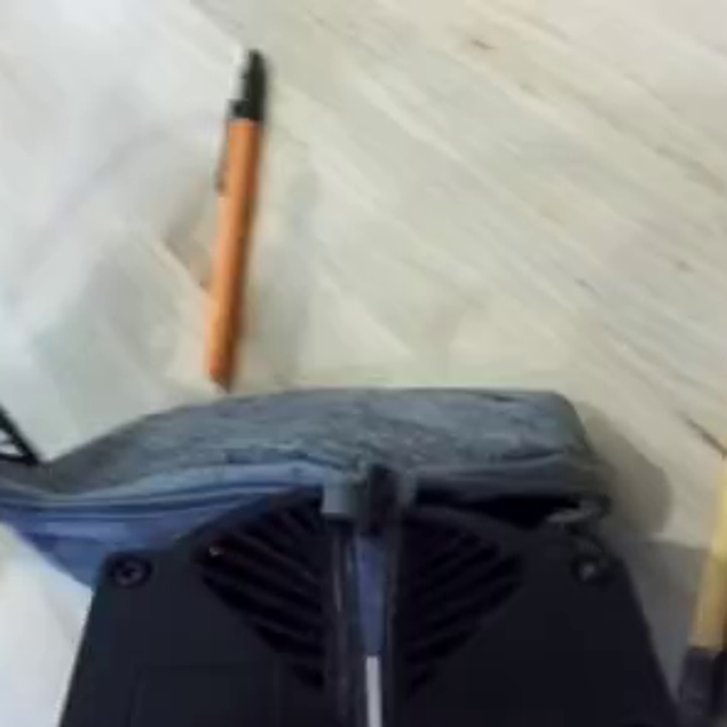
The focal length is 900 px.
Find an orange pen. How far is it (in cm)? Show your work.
Position in the image: (245, 119)
Edge pixels: (217, 382), (252, 52)
Apparent size = √((252 - 217)² + (382 - 52)²) = 332 px
Physical size ≈ 14.6 cm
Distance = focal length × physical size / apparent size = 900 × 14.6 / 332 = 39.6 cm
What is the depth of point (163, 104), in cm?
43.2
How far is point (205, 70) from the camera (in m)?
0.419
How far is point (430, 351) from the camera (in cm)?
32.6
